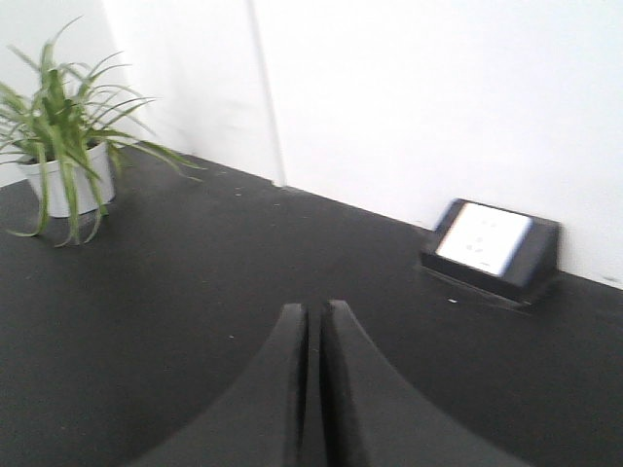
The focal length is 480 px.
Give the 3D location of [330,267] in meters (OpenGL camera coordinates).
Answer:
(0.027, -0.071, -0.700)

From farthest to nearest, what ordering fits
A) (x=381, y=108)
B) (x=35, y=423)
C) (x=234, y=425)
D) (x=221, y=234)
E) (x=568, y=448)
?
1. (x=221, y=234)
2. (x=381, y=108)
3. (x=35, y=423)
4. (x=568, y=448)
5. (x=234, y=425)

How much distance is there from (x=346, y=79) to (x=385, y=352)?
43.5 centimetres

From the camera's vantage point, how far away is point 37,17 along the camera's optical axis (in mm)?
1201

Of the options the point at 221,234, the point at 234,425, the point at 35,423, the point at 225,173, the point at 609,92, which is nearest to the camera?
the point at 234,425

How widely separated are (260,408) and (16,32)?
1405 millimetres

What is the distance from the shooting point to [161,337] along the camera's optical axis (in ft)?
2.013

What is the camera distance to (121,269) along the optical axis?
79.4cm

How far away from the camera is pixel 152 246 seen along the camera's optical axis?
850mm

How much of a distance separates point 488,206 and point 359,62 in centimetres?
28.3

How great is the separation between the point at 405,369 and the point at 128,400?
29.9 centimetres

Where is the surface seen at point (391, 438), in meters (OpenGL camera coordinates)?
(0.011, -0.031, -0.069)

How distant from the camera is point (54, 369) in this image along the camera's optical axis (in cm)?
58.9

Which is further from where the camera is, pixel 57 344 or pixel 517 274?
pixel 57 344

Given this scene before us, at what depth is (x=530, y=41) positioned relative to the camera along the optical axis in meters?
0.517

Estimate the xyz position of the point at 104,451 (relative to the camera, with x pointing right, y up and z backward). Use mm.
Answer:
(-199, -225, -467)

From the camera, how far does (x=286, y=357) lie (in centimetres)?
9.3

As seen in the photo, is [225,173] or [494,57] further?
[225,173]

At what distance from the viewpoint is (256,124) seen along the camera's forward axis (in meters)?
1.019

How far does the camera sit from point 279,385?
82 millimetres

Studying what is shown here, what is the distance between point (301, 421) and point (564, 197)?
0.573 m

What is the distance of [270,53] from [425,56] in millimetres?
354

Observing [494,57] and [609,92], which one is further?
[494,57]
